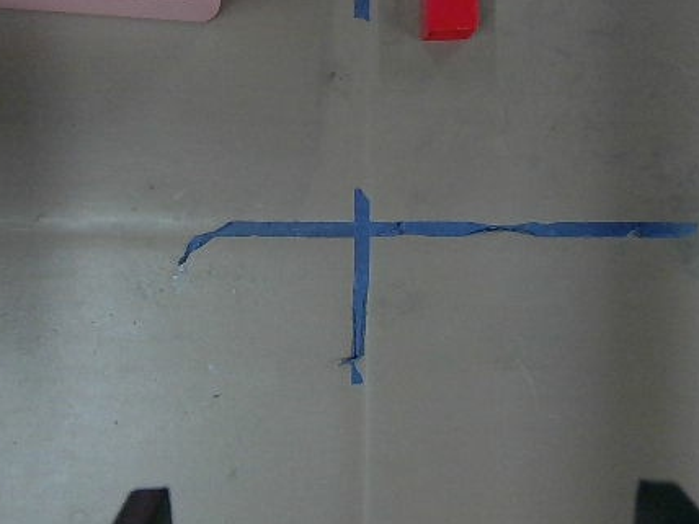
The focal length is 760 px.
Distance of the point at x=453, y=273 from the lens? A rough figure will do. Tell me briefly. The range from the camera to the point at x=453, y=273 is 50 cm.
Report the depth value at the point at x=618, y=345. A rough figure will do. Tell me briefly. Measured from the camera, the point at x=618, y=345 is 51 cm away.
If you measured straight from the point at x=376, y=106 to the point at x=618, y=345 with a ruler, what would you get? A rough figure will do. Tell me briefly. Measured point to point, the point at x=376, y=106 and the point at x=618, y=345 are 22 cm apart.
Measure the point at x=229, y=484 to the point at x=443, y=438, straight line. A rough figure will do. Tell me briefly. The Euclidean distance from the point at x=229, y=484 to the point at x=443, y=438 measures 14 cm.
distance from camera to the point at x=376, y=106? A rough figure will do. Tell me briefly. Along the camera's viewing axis, the point at x=376, y=106 is 49 cm out.
